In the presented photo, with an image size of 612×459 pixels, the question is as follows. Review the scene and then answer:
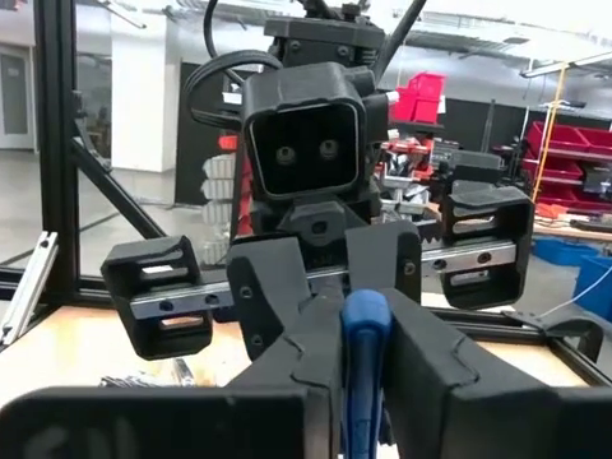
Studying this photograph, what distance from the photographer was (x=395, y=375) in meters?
0.080

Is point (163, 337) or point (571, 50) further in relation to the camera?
point (571, 50)

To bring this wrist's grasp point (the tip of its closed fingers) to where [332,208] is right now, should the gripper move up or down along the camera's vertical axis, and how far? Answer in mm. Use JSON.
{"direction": "up", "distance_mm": 28}

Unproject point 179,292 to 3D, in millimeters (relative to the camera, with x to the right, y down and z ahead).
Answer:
(-56, 28, 183)

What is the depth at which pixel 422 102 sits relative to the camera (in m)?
2.024

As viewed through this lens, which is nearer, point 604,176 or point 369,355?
point 369,355

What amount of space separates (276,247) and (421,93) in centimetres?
206.1

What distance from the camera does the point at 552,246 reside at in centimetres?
371.4

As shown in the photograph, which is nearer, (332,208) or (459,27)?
(332,208)

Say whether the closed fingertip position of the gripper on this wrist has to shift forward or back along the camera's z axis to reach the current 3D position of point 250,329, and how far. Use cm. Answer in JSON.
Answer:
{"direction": "forward", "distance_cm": 5.4}

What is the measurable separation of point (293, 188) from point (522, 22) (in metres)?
5.186

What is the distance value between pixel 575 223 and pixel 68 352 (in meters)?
2.524

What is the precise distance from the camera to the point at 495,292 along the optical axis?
0.195 m

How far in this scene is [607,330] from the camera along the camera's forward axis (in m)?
2.600

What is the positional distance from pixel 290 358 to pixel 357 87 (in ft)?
0.439

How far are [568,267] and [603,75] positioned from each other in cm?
222.6

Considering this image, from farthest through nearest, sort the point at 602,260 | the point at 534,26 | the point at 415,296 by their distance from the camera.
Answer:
the point at 534,26 > the point at 602,260 > the point at 415,296

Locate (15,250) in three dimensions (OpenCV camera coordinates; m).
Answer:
(-1.952, 0.142, 2.789)

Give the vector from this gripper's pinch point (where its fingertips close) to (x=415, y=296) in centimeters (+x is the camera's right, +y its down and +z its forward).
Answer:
(3.0, 0.7, 5.2)

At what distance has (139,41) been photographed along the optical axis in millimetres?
4469

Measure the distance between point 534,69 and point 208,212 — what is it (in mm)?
4090

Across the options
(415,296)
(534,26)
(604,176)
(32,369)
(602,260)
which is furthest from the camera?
(534,26)

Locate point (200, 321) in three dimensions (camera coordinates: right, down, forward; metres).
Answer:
(-0.050, 0.044, 0.198)

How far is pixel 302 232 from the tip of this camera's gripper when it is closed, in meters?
0.071

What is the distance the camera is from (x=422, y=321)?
0.081 m

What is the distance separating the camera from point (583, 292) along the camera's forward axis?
2.854 m

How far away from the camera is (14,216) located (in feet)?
11.469
